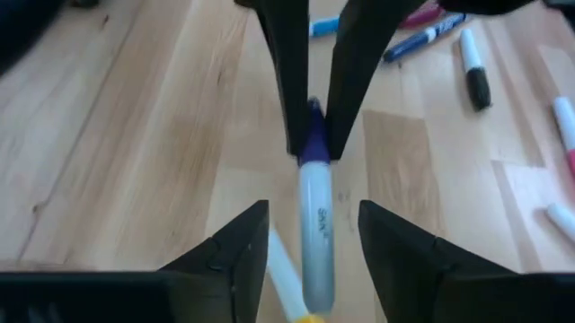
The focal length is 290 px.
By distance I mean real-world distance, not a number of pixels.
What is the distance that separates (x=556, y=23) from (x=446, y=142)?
0.745 feet

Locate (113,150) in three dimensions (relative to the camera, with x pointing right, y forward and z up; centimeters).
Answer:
(-9.4, 15.5, 0.8)

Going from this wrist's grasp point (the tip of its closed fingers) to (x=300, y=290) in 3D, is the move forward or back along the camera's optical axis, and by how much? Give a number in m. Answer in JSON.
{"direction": "forward", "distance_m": 0.023}

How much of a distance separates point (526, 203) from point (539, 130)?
7.0cm

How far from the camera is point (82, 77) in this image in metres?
0.17

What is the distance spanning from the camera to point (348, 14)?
0.375 ft

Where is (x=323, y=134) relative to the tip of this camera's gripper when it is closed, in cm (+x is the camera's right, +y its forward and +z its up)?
(0.3, 0.5, 3.1)

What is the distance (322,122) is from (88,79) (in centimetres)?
14.9

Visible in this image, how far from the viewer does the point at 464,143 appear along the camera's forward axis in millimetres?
199

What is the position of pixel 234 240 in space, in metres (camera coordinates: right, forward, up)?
(-0.014, 0.072, -0.019)

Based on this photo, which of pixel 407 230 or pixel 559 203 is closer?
pixel 407 230

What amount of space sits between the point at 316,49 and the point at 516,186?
0.542 ft

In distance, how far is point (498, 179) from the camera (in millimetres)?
189

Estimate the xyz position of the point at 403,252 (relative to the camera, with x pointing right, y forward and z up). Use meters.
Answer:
(0.029, 0.073, -0.022)

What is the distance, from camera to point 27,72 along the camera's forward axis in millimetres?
169

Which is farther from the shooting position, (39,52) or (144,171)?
(39,52)

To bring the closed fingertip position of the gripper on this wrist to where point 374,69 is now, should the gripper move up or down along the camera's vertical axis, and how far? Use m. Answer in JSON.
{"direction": "up", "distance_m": 0.054}

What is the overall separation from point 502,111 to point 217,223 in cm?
22.3

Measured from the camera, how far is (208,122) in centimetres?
17.3

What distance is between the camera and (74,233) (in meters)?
0.13

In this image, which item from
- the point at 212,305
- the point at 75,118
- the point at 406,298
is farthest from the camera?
the point at 75,118

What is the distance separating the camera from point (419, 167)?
0.601ft

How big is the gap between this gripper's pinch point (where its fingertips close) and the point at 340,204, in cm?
5.6

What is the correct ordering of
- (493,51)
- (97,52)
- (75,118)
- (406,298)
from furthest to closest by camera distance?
1. (493,51)
2. (97,52)
3. (75,118)
4. (406,298)

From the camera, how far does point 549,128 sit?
0.719 ft

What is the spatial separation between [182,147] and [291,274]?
0.295 ft

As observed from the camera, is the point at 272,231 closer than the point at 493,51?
Yes
